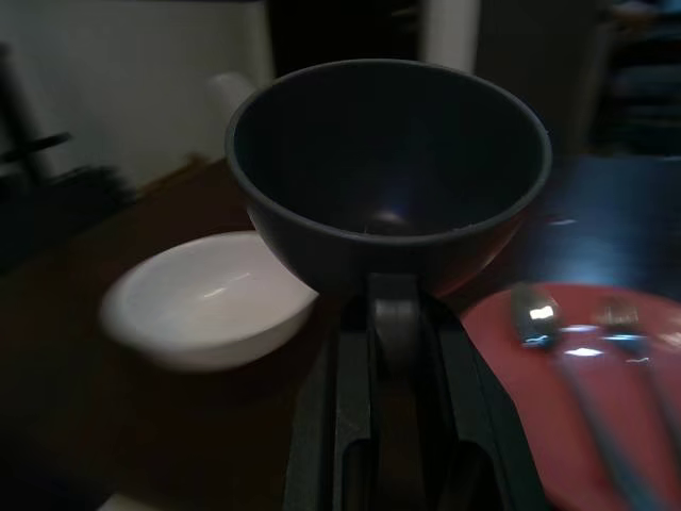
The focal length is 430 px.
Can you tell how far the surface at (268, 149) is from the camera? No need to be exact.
145 mm
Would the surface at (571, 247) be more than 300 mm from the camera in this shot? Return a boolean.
true
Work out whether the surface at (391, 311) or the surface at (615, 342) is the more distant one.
the surface at (615, 342)
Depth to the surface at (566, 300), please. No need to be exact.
348 mm
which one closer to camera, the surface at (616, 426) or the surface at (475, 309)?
the surface at (616, 426)
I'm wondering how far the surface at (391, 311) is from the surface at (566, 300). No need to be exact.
311 mm
